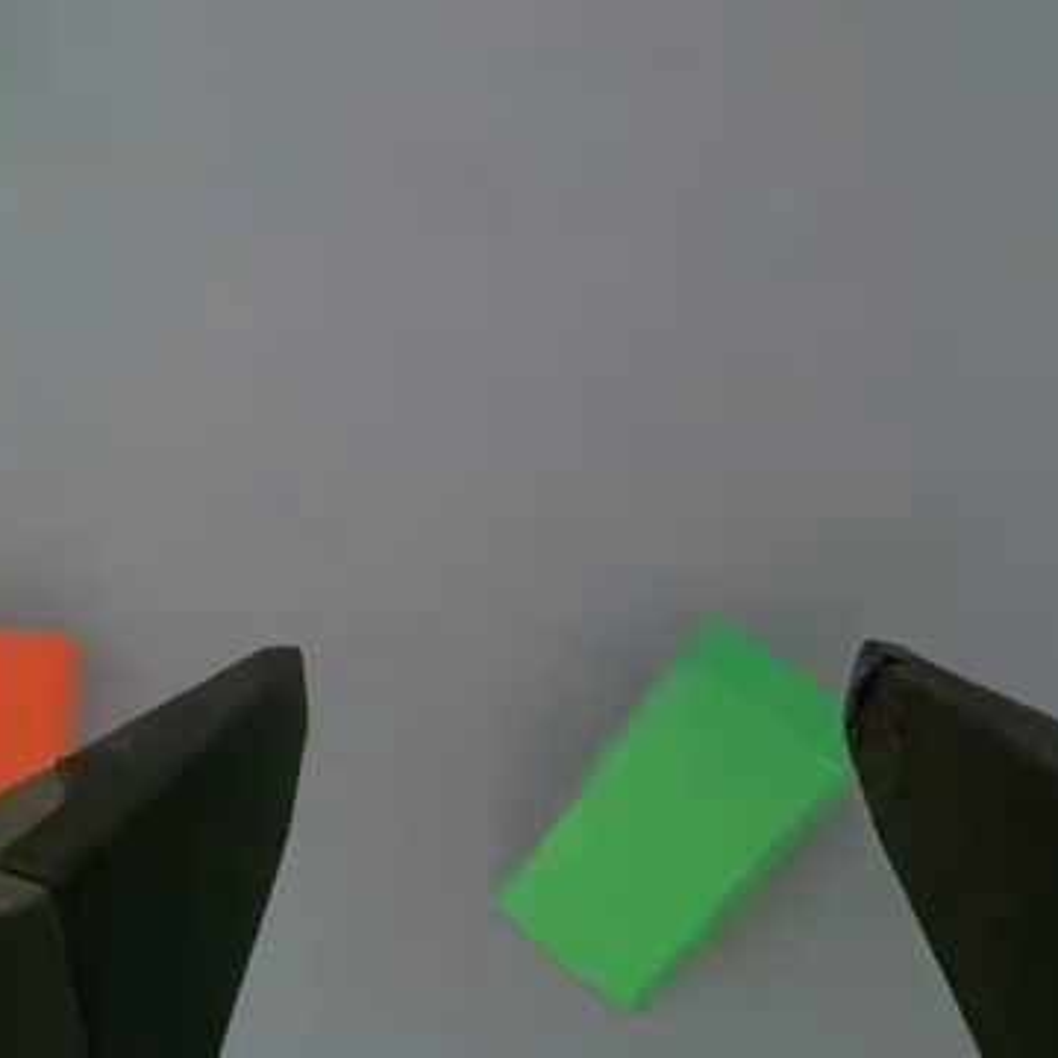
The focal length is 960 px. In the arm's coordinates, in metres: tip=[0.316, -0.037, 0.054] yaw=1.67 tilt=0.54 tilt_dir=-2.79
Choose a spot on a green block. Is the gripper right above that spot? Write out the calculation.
Green block: pixel (727, 765)
Spot straight below the gripper: (606, 706)
Error right in the image ≈ 0.019 m
Error up in the image ≈ -0.009 m
Image right, in the arm's axes = (cos(yaw), sin(yaw)) = (cos(1.67), sin(1.67)) = (-0.099, 0.995)
Image up, in the arm's axes = (-sin(yaw), cos(yaw)) = (-0.995, -0.099)
Move = error right × image right + error up × image up = 0.019 × (-0.099, 0.995) + (-0.009) × (-0.995, -0.099) = (0.007, 0.020) m
New position = tip + move = (0.316, -0.037) + (0.007, 0.020) = (0.323, -0.017) m
Length of the move = √(0.007² + 0.020²) = 0.021 m
Lined up (within 0.02 m)? 0.021 ≥ 0.02, so no
